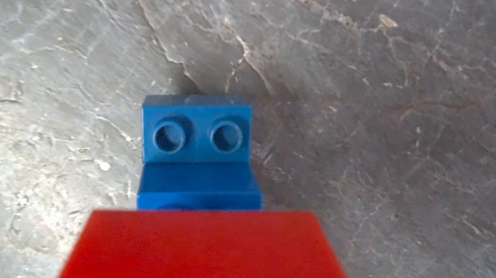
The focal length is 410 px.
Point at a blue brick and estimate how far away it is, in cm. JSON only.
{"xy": [198, 128], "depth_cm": 12.0}
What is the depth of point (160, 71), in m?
0.147
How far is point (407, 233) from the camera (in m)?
0.155
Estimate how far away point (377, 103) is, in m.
0.147
